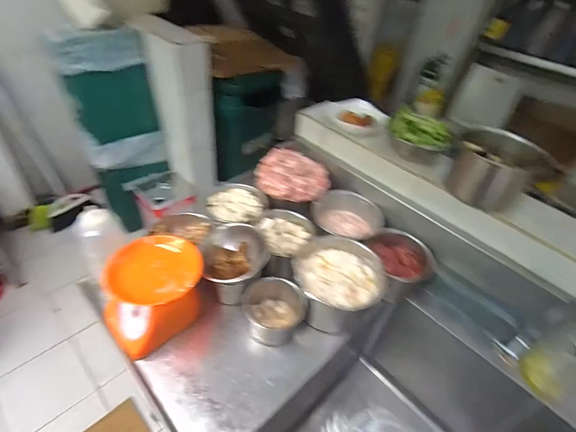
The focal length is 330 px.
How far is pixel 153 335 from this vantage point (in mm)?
618

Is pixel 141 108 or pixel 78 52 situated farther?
pixel 141 108

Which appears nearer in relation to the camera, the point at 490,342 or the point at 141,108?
the point at 490,342

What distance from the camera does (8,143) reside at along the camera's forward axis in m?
1.578

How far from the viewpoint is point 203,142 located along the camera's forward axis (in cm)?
156.9

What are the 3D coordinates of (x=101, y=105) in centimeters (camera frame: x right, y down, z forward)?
(-82.1, -48.6, 144.7)

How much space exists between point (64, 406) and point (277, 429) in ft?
3.263

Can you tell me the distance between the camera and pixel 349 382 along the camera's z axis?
1.027 meters

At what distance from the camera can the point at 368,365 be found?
100.6 cm

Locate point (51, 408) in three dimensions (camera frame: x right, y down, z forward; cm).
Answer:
(-89.9, 73.3, 125.2)

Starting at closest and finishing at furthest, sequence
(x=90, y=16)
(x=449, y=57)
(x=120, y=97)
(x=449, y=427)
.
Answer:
(x=449, y=427) < (x=90, y=16) < (x=120, y=97) < (x=449, y=57)

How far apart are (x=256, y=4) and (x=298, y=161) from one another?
138.2 centimetres

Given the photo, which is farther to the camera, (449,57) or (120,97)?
(449,57)

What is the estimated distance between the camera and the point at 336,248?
798mm

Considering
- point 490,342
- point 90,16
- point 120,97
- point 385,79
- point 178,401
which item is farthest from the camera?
point 385,79

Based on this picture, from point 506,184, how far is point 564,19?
1.385m

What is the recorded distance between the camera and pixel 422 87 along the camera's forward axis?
2299 millimetres

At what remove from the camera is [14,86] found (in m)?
1.463

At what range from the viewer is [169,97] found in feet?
4.773

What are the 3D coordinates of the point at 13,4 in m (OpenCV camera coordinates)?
(-1.080, -0.834, 1.295)

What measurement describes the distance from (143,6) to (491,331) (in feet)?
5.344

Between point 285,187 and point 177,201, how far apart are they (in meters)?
0.990

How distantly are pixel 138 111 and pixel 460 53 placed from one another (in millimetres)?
1875
